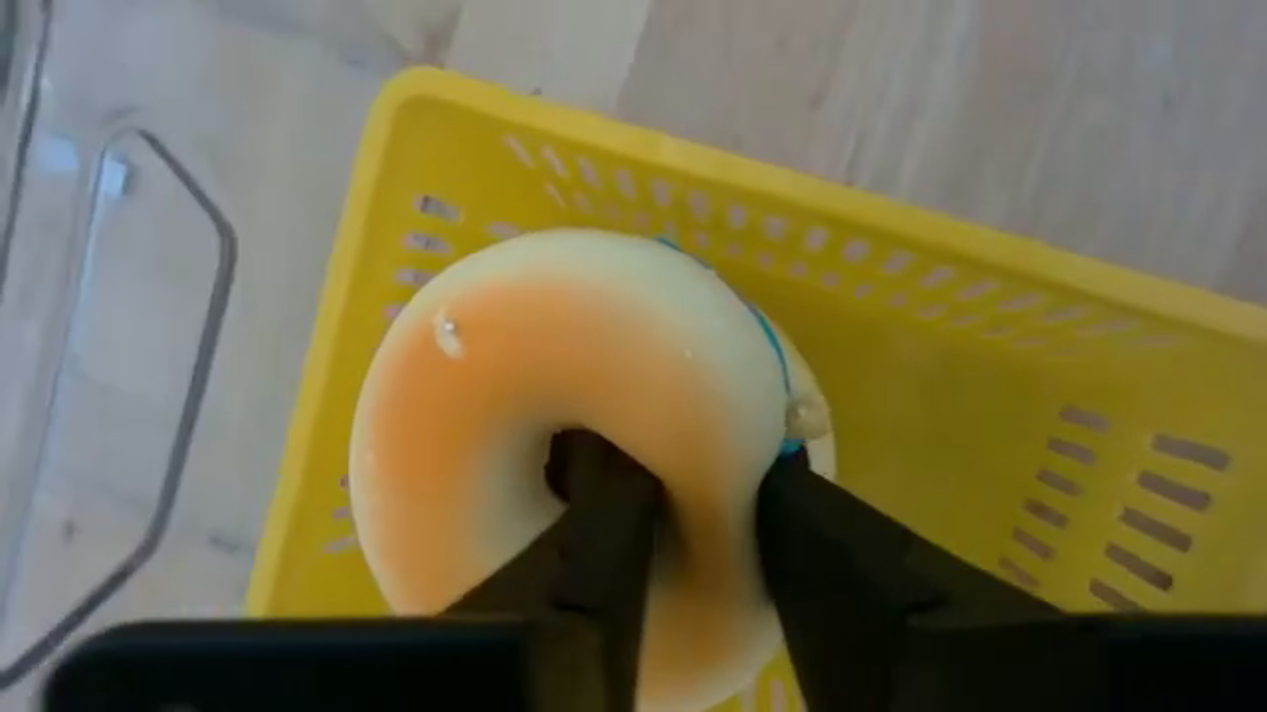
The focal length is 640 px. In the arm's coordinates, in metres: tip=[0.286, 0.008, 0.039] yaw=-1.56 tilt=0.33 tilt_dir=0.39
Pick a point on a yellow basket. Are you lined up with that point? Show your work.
Yellow basket: at (1030, 396)
Where the gripper would land: (697, 474)
Gap right in the picture ≈ 0.072 m
Gap up in the picture ≈ 0.010 m
Picture right, in the arm's axes = (cos(yaw), sin(yaw)) = (cos(-1.56), sin(-1.56)) = (0.011, -1.000)
Picture up, in the arm's axes = (-sin(yaw), cos(yaw)) = (1.000, 0.011)
Move = gap right × picture right + gap up × picture up = 0.072 × (0.011, -1.000) + 0.010 × (1.000, 0.011) = (0.011, -0.072) m
Target = tip + move = (0.286, 0.008) + (0.011, -0.072) = (0.297, -0.064) m
Distance to move = √(0.011² + (-0.072)²) = 0.073 m
Lined up (within 0.02 m)? 0.073 ≥ 0.02, so no
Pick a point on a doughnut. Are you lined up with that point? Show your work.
Doughnut: at (565, 396)
Where the gripper would land: (697, 474)
Gap right in the picture ≈ -0.019 m
Gap up in the picture ≈ 0.015 m
Picture right, in the arm's axes = (cos(yaw), sin(yaw)) = (cos(-1.56), sin(-1.56)) = (0.011, -1.000)
Picture up, in the arm's axes = (-sin(yaw), cos(yaw)) = (1.000, 0.011)
Move = gap right × picture right + gap up × picture up = -0.019 × (0.011, -1.000) + 0.015 × (1.000, 0.011) = (0.015, 0.019) m
Target = tip + move = (0.286, 0.008) + (0.015, 0.019) = (0.301, 0.027) m
Distance to move = √(0.015² + 0.019²) = 0.024 m
Lined up (within 0.02 m)? 0.024 ≥ 0.02, so no
